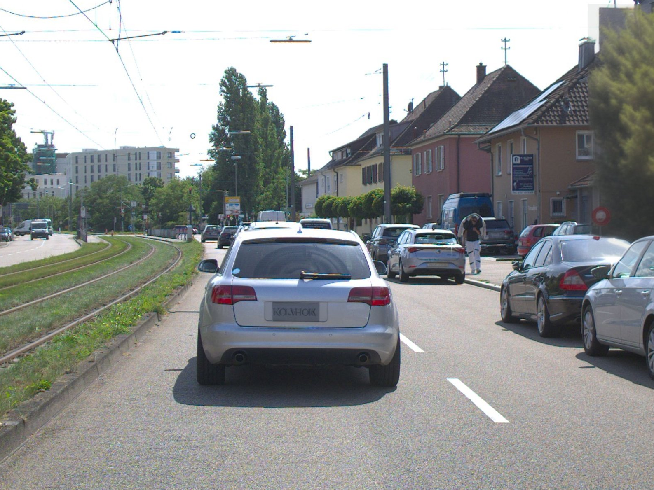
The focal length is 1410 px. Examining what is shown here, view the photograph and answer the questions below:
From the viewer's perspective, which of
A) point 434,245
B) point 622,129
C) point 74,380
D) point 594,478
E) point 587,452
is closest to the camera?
point 594,478

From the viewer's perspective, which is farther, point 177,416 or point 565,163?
point 565,163

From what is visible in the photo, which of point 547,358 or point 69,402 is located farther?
point 547,358

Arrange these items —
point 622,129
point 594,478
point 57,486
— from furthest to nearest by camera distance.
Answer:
point 622,129, point 594,478, point 57,486

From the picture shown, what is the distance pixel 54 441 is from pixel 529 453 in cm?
325

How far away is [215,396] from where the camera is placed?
12263mm

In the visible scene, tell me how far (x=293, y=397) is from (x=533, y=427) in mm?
2441

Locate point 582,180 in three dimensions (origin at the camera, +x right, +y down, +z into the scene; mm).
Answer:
(11148, -2783, 61932)

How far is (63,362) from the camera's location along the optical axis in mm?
13467

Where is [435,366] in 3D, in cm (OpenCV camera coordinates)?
(116, 129, 1515)

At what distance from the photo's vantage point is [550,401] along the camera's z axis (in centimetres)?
1238

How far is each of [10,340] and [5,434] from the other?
24.2ft

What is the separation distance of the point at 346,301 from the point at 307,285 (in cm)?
35

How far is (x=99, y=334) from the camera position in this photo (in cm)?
1698

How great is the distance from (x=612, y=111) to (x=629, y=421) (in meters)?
41.5

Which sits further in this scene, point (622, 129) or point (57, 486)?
point (622, 129)

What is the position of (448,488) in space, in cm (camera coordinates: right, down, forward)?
(69, 139, 811)

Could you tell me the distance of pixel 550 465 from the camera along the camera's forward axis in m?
9.11

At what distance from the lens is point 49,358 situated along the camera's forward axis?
45.8ft

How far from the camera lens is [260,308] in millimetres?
11767

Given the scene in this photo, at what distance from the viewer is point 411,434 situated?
1021cm

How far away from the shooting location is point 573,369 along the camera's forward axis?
15134 millimetres

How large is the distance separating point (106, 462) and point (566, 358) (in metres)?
8.53
